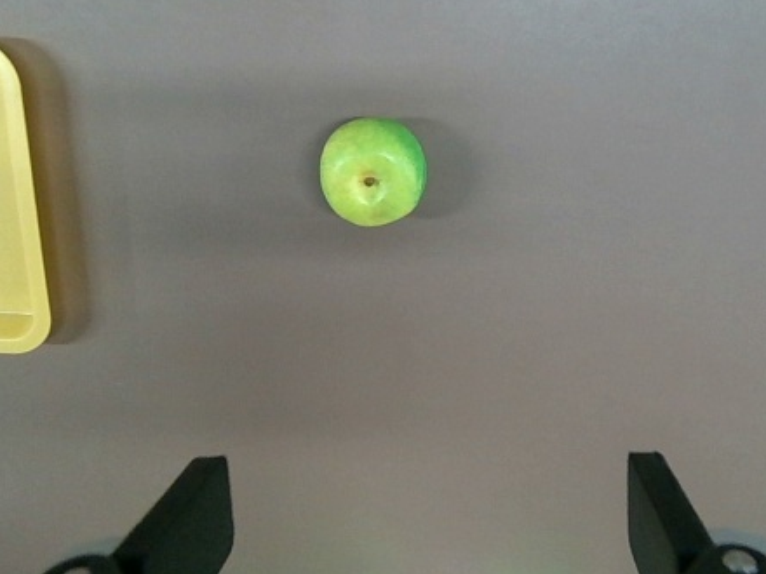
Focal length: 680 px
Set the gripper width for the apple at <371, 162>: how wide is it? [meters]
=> 0.076 meters.
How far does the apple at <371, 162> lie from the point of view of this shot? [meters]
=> 0.482 meters.
